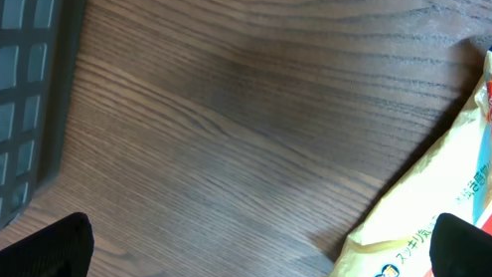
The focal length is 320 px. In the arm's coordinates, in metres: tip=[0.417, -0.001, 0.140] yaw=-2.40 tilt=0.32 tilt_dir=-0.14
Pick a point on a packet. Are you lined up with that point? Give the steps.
Packet: pixel (491, 175)
Spot straight below the gripper: (296, 122)
Gap right in the image ≈ 0.117 m
Gap up in the image ≈ -0.019 m
Image right, in the arm's axes = (cos(yaw), sin(yaw)) = (cos(-2.40), sin(-2.40)) = (-0.737, -0.675)
Image up, in the arm's axes = (-sin(yaw), cos(yaw)) = (0.675, -0.737)
Move = gap right × image right + gap up × image up = 0.117 × (-0.737, -0.675) + (-0.019) × (0.675, -0.737) = (-0.099, -0.065) m
Goal = tip + move = (0.417, -0.001) + (-0.099, -0.065) = (0.318, -0.066) m
Length of the move = √((-0.099)² + (-0.065)²) = 0.118 m
Lined up (within 0.02 m)? 0.118 ≥ 0.02, so no
